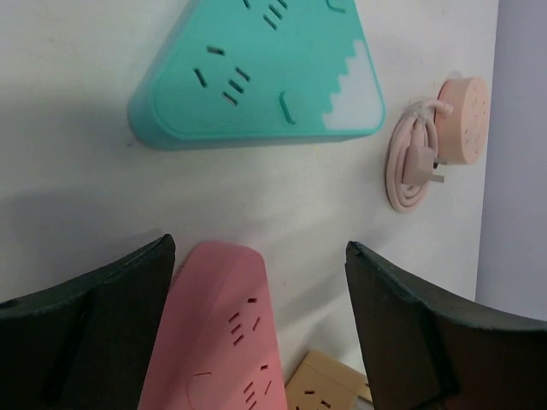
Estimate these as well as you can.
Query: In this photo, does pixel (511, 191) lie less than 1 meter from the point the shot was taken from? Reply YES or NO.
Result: YES
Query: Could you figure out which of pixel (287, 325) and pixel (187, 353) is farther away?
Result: pixel (287, 325)
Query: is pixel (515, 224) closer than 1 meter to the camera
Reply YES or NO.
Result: YES
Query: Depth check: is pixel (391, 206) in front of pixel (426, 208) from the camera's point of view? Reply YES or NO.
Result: YES
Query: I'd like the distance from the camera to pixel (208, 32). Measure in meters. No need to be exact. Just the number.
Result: 0.13
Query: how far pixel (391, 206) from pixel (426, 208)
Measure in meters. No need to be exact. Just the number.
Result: 0.09
